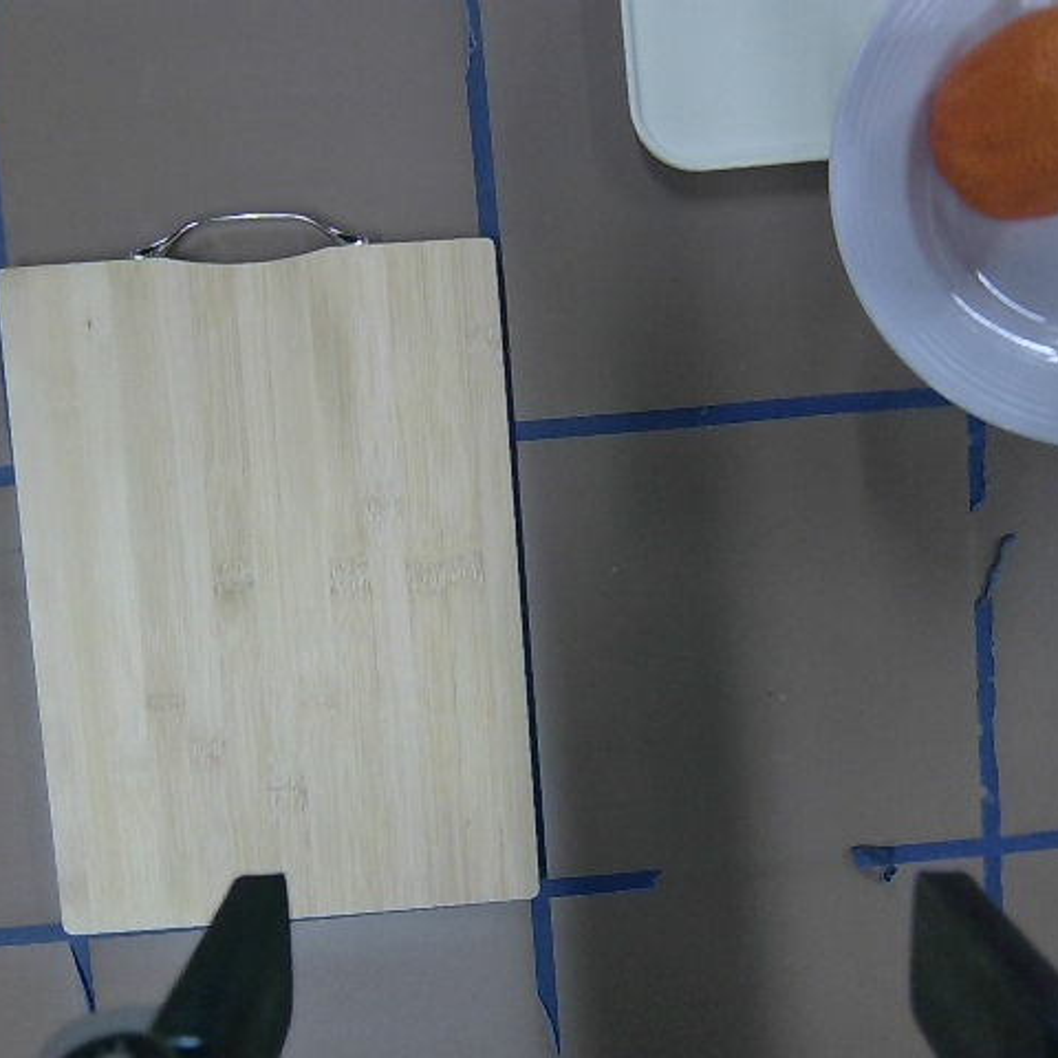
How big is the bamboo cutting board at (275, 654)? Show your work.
Physical size ≈ 32.6 cm
Edges: (246, 266), (295, 912)
Apparent size = √((295 − 246)² + (912 − 266)²) = 648 px
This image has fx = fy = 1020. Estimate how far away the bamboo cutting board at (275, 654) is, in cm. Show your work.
Distance from the camera = focal length × physical size ÷ apparent size = 1020 × 32.6 ÷ 648 = 51.3 cm
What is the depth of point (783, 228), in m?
0.508
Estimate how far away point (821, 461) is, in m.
0.517
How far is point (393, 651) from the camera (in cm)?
51.3
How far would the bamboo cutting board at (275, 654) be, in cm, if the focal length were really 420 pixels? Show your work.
Distance from the camera = focal length × physical size ÷ apparent size = 420 × 32.6 ÷ 648 = 21.1 cm
